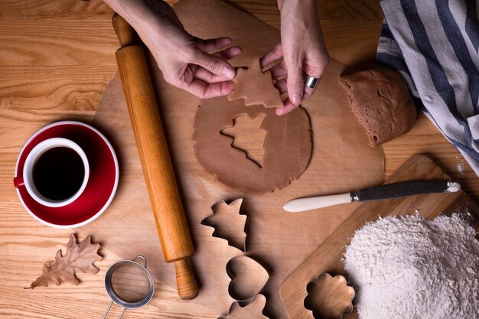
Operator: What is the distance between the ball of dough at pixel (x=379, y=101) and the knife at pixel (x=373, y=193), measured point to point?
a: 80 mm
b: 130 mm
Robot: b
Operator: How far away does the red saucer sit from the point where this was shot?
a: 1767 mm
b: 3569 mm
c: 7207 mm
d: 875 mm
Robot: d
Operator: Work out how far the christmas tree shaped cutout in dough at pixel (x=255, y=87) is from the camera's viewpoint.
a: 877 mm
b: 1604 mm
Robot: a
